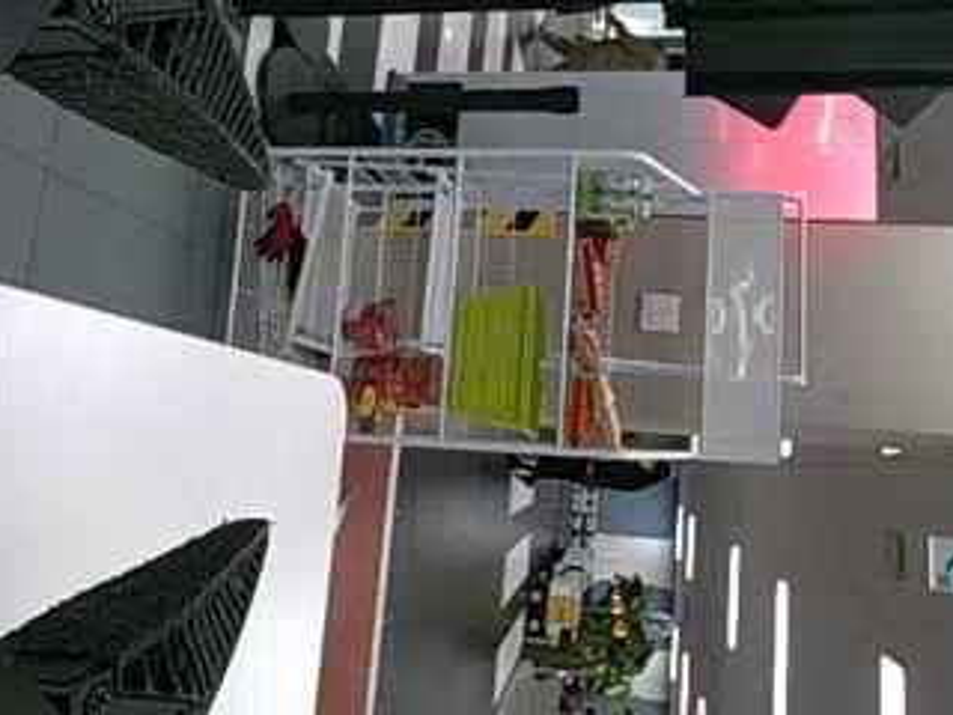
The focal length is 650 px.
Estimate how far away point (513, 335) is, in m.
1.53
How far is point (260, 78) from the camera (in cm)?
179.4
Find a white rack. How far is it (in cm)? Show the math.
Location: (743, 403)
Edges: (237, 293), (778, 310)
Span in pixels = √((778 - 237)² + (310 - 293)²) = 541 px
Actual span ≈ 138.4 cm
Depth = focal length × actual span / span in pixels = 650 × 138.4 / 541 = 166.3 cm
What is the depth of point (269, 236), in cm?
162.7
